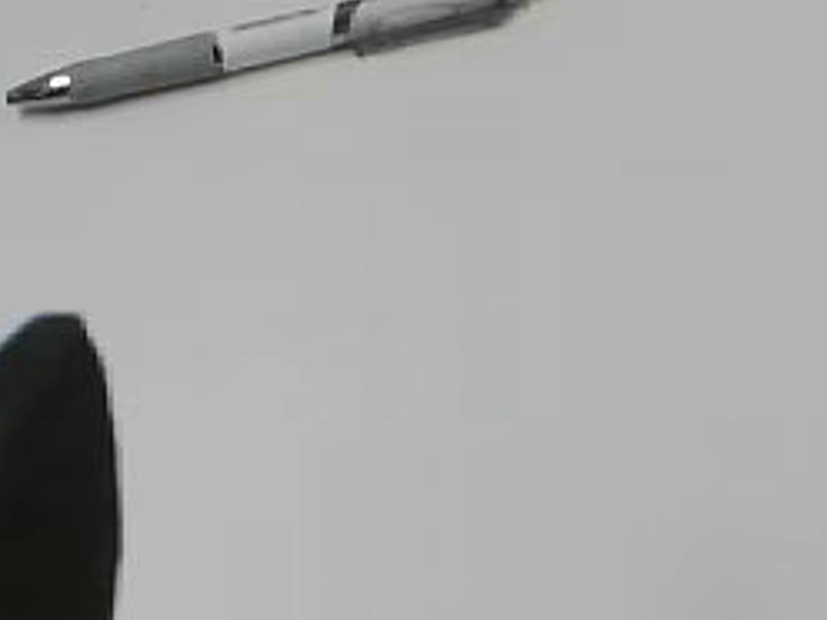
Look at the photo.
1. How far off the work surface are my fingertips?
225 mm
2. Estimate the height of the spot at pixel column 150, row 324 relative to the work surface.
0 mm
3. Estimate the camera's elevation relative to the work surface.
337 mm
